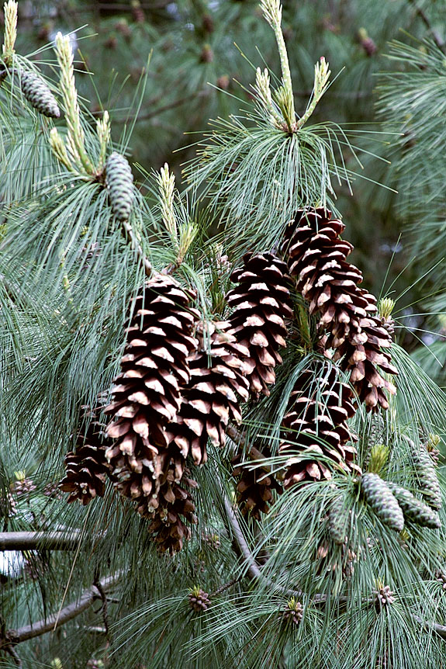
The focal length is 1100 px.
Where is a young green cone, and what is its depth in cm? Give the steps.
Pixel: (119, 185)
Endpoints: (115, 151), (123, 220)
Apparent size = sqrt((123 - 115)^2 + (220 - 151)^2) = 69 px
Real size ≈ 5.3 cm
Depth = focal length * real size / apparent size = 1100 * 5.3 / 69 = 84.5 cm
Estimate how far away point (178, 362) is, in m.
0.85
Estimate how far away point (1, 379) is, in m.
1.05
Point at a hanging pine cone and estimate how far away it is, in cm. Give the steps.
Pixel: (151, 389)
Endpoints: (137, 498), (167, 277)
Apparent size = sqrt((167 - 137)^2 + (498 - 277)^2) = 223 px
Real size ≈ 17.1 cm
Depth = focal length * real size / apparent size = 1100 * 17.1 / 223 = 84.3 cm
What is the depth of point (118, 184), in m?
0.84
